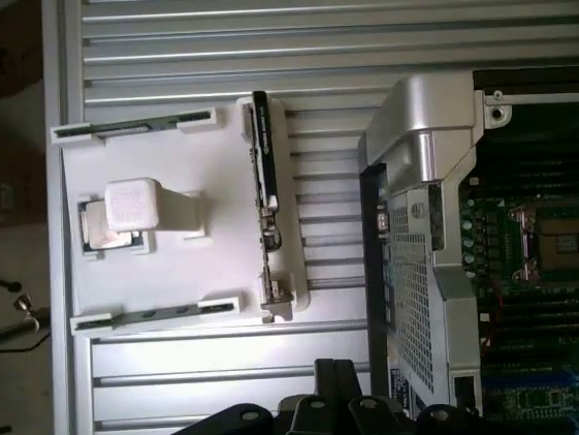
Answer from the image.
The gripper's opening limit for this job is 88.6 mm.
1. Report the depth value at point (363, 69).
Approximately 38.2 cm
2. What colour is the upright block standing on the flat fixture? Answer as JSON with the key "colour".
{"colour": "white"}
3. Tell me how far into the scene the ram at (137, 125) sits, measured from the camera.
Approximately 36.0 cm
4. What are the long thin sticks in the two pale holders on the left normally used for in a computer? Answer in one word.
Memory
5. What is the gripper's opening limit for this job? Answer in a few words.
88.6 mm
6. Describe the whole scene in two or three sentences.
Computer parts are laid out on and around a pale fixture on a ridged metal table, including two thin memory sticks, a square chip and a long expansion card. An open metal computer chassis with exposed circuit boards is on the right. Dark gripper parts show along the bottom edge.
